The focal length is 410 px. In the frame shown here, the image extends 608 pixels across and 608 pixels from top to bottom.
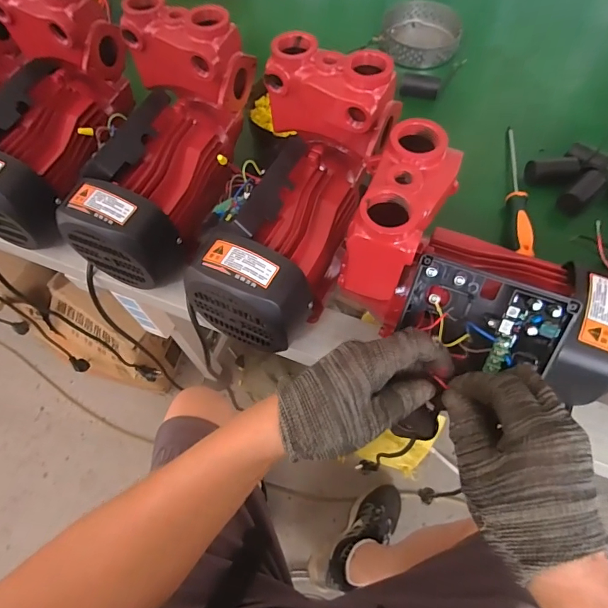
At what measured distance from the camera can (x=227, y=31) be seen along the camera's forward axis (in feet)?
1.27

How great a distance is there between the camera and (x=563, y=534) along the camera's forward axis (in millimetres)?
238

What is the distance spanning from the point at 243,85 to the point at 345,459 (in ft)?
3.00

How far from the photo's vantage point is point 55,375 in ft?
3.95

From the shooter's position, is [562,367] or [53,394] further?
[53,394]

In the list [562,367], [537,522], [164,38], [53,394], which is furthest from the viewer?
[53,394]

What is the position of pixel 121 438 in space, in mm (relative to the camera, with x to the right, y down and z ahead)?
(-520, 382, 1153)

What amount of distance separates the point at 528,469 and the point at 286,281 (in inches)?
8.82

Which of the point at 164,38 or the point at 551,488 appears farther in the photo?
the point at 164,38

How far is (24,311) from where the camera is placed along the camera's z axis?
1001 mm

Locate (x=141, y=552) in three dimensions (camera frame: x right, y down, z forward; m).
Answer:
(-0.113, 0.174, 0.283)

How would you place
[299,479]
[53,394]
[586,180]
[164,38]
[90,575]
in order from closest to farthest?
[90,575] → [164,38] → [586,180] → [299,479] → [53,394]

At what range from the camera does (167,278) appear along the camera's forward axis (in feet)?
1.50

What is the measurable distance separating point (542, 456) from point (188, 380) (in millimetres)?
1080

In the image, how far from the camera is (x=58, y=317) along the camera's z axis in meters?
1.07

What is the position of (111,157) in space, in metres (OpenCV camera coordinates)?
(-0.191, -0.146, 0.402)

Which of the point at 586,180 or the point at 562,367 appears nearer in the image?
the point at 562,367

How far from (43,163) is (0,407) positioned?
1.06 metres

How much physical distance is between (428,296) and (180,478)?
0.25 m

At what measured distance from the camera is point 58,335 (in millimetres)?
1065

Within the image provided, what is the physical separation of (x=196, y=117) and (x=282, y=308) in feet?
0.85

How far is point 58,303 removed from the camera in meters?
1.05

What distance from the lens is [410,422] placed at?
0.35 m
